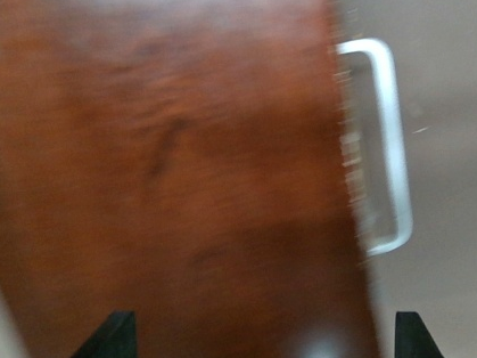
Please give the horizontal and the vertical move that line up the jaws with the handle at column 389, row 113. Use centimetres. A rough figure will do. Just the number. Positive means right and up.

+11, +8

How far does the TCP still need to travel forward to reach the level of the handle at column 389, row 113? Use centimetres. A rough figure will do. Just the number.

32

